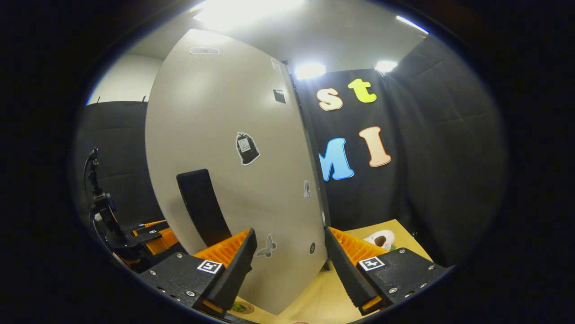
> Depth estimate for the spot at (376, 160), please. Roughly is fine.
About 78 centimeters
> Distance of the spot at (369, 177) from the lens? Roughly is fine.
About 79 centimeters
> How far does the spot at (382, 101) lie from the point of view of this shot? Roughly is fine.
About 80 centimeters
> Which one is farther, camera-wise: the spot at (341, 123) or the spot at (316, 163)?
The spot at (341, 123)
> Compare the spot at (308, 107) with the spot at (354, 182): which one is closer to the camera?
The spot at (354, 182)
